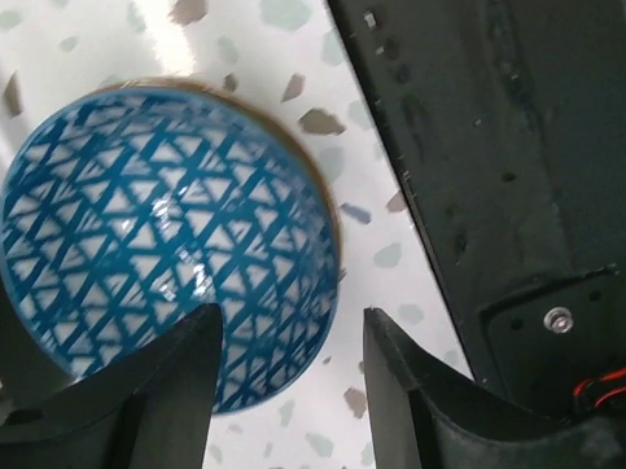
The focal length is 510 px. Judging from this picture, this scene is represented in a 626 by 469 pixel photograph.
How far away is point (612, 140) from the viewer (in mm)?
226

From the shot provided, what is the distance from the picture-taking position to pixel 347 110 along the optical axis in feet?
0.74

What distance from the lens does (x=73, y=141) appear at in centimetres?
17.0

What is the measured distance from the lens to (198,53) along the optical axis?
0.22m

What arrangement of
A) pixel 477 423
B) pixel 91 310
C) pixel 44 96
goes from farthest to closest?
1. pixel 44 96
2. pixel 91 310
3. pixel 477 423

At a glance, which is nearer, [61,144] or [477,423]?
[477,423]

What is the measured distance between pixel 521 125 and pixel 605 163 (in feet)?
0.15

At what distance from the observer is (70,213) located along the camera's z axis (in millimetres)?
188

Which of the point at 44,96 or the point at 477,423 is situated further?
the point at 44,96

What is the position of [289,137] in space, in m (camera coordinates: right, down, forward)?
(-0.011, -0.044, 0.230)

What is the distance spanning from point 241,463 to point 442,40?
0.818ft

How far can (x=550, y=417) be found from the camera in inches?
10.62

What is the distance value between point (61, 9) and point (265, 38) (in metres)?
0.09

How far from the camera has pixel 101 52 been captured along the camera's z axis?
0.716 ft

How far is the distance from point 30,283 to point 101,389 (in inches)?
4.59

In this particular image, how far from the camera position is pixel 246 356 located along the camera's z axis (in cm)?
19.6

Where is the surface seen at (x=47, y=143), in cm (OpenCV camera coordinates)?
(-8.6, -3.0, 16.3)

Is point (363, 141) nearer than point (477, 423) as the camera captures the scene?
No

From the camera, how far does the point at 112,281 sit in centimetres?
20.3

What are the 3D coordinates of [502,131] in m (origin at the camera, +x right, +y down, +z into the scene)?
(0.085, -0.046, 0.226)

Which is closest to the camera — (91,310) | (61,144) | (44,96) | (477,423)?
(477,423)

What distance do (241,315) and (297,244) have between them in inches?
1.54

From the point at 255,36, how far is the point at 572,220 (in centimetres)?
17.0
